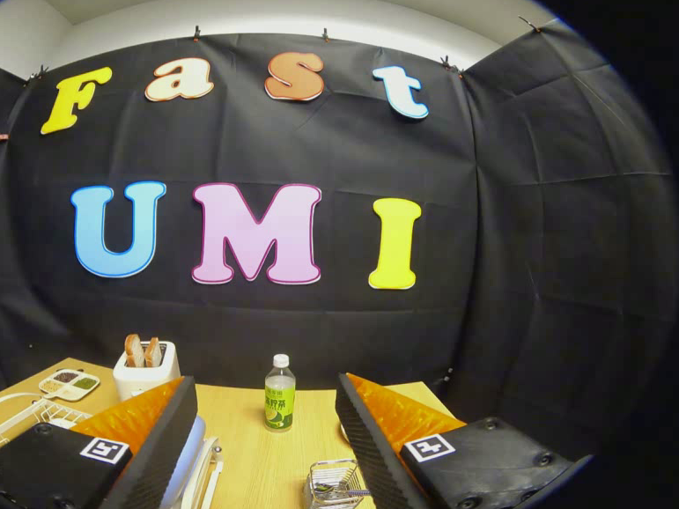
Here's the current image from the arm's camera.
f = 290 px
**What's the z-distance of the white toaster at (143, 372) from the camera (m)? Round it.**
0.39

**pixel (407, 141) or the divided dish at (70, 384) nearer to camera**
divided dish at (70, 384)

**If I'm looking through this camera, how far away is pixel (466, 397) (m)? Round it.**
0.88

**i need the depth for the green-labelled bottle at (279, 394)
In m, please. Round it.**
0.46

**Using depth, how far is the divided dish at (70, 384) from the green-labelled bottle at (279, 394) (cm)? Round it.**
57

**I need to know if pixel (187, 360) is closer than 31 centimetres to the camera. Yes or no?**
No.

